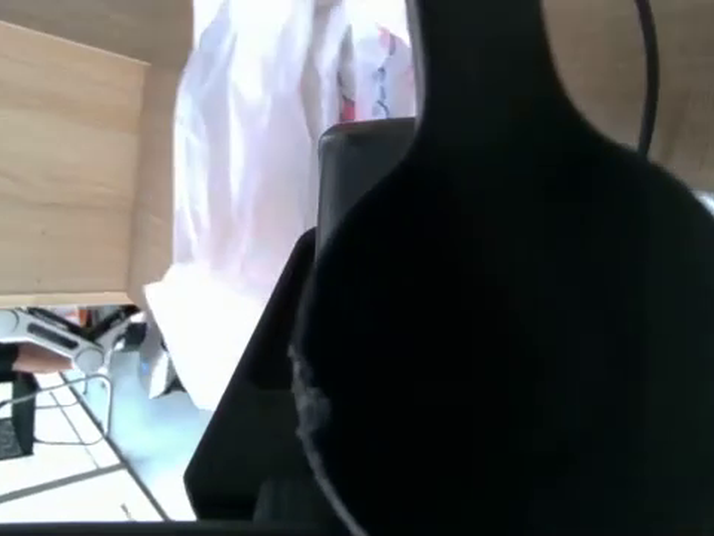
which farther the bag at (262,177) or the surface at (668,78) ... the bag at (262,177)
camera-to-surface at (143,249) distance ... 62.4cm
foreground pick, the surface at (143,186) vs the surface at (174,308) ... the surface at (174,308)
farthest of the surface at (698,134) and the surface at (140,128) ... the surface at (140,128)
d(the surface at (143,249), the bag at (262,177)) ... 30.9cm
